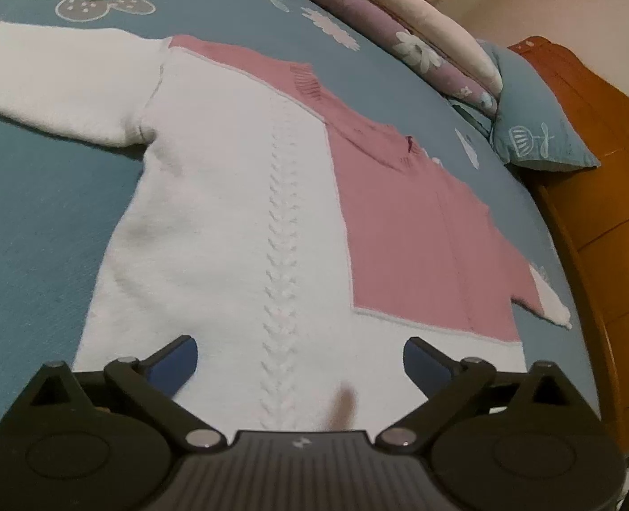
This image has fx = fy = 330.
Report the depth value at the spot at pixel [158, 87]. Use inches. 7.5 in
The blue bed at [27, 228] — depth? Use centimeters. 11.8 cm
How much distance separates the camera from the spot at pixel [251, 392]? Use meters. 0.151 m
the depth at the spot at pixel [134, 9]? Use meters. 0.252 m
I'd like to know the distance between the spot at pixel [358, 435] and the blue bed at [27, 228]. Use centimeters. 16.8 cm
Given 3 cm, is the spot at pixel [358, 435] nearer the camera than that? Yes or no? no
